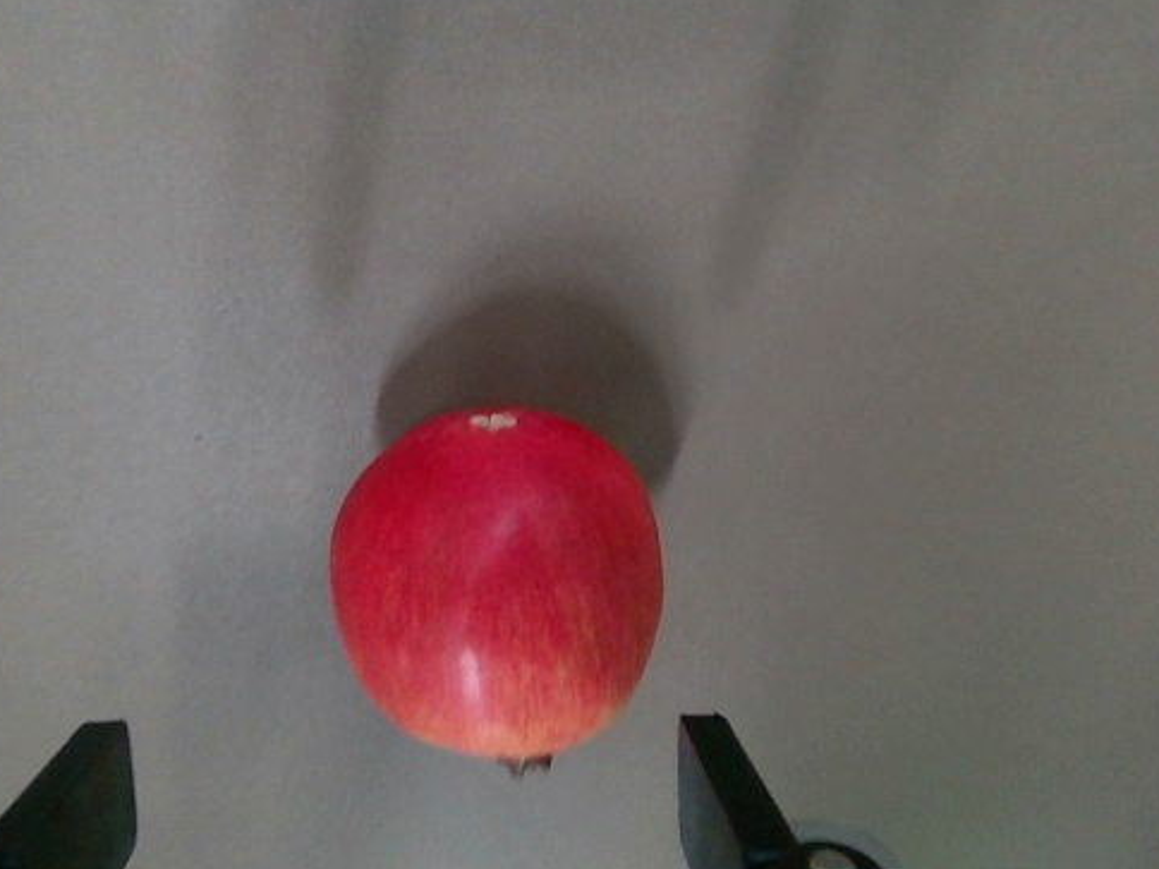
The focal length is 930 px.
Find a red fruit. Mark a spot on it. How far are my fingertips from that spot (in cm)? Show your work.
Where the fingertips would meet: pixel (406, 733), depth ≈ 16.4 cm
Red fruit: pixel (496, 537), depth ≈ 18.1 cm
Forward = object depth - fingertip depth = 18.1 - 16.4 = 1.7 cm
Right of the fingertips ≈ 1.6 cm
Down from the fingertips ≈ -3.2 cm
Straight-line distance = √(forward² + right² + down²) = √(1.7² + 1.6² + (-3.2)²) = 4.0 cm
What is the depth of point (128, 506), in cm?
24.7
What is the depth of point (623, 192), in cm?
21.5
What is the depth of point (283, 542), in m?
0.253
